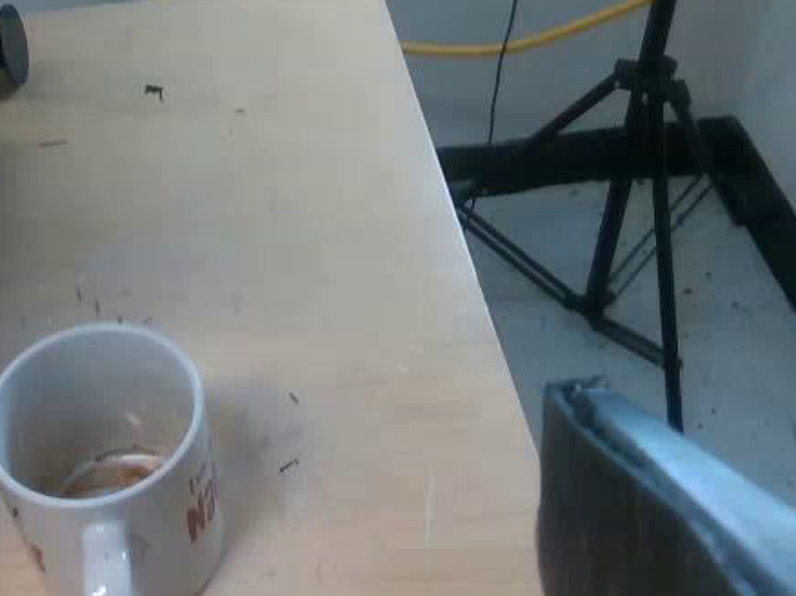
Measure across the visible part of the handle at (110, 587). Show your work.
Real span ~ 1.6 cm
Endpoints: (85, 590), (133, 585)
Apparent span = sqrt((133 - 85)**2 + (590 - 585)**2) = 48 px
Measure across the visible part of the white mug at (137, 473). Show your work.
Real span ~ 7.6 cm
Endpoints: (20, 530), (210, 439)
Apparent span = sqrt((210 - 20)**2 + (530 - 439)**2) = 211 px
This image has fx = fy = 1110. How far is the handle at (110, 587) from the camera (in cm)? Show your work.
Distance = focal length * real span / apparent span = 1110 * 1.6 / 48 = 37.0 cm
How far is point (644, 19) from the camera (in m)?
1.423
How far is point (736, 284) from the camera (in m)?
1.539
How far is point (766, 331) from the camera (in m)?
1.480
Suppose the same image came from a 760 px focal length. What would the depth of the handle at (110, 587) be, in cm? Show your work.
Distance = focal length * real span / apparent span = 760 * 1.6 / 48 = 25.3 cm
